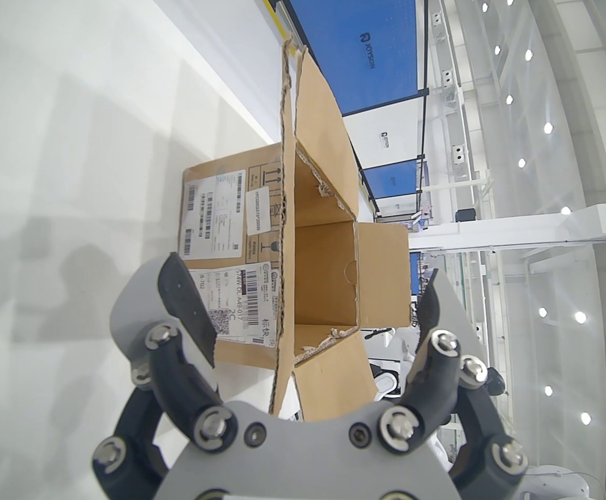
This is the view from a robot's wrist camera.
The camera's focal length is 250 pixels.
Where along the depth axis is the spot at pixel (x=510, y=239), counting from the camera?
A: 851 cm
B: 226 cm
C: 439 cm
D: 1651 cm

C

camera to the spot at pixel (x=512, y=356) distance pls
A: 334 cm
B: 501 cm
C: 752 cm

B

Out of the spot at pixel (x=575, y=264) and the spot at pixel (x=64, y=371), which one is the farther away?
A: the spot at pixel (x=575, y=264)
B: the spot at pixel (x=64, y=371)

A

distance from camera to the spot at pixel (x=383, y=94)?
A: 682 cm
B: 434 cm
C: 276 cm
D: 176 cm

C

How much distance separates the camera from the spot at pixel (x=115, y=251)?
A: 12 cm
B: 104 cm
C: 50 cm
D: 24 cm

D

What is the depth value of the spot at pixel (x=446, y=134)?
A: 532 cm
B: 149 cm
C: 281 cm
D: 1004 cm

A

